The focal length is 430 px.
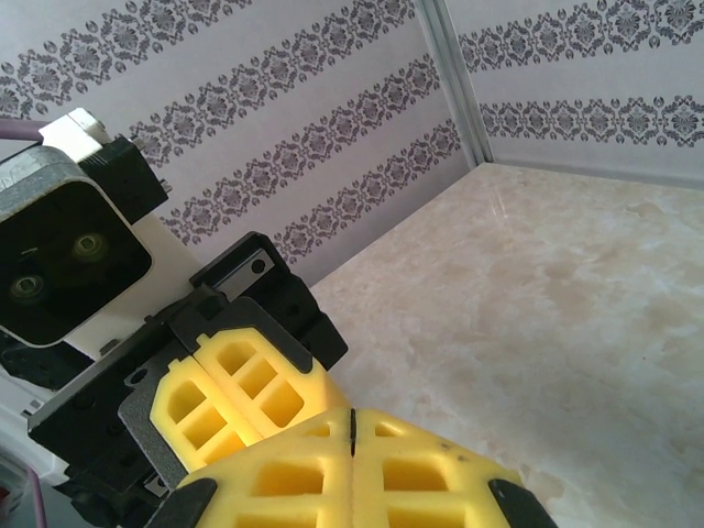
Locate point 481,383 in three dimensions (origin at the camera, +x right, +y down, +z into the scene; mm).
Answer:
(138, 123, 463)

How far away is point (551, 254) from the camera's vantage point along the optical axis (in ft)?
1.88

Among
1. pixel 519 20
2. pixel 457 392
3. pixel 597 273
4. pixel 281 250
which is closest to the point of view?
pixel 457 392

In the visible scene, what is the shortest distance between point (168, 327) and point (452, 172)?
847 mm

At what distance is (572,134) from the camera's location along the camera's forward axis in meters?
0.71

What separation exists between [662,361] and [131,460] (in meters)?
0.43

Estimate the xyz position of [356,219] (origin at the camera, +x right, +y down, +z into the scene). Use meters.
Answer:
(0.009, -0.096, 0.852)

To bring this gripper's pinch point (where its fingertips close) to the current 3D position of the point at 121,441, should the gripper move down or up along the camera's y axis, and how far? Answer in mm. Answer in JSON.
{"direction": "down", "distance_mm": 25}

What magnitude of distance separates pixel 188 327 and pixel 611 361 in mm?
415

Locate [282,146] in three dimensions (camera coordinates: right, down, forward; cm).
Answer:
(-12.1, -21.0, 74.7)

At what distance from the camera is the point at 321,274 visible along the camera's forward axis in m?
0.85

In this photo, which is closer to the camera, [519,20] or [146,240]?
[146,240]

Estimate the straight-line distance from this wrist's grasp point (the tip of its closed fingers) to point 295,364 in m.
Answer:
0.04

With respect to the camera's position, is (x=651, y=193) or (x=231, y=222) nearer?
(x=651, y=193)

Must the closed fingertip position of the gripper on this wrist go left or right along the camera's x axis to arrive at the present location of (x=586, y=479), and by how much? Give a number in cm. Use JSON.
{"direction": "right", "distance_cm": 18.8}

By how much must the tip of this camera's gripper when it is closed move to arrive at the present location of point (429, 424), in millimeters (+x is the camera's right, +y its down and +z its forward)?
(80, 127, 358)

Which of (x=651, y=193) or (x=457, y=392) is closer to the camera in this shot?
(x=457, y=392)

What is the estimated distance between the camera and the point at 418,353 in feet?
1.77

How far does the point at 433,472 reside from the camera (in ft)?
0.23

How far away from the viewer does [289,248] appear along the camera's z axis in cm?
80.7

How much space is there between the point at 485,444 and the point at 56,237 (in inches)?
15.63

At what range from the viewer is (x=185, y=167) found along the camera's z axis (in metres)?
0.69

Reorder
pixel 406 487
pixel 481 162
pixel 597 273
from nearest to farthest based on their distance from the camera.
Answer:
pixel 406 487 → pixel 597 273 → pixel 481 162

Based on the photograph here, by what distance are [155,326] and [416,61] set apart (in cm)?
79.5

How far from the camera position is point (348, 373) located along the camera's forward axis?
0.57 m

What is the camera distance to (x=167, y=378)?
130 mm

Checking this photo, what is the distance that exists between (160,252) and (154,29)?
613mm
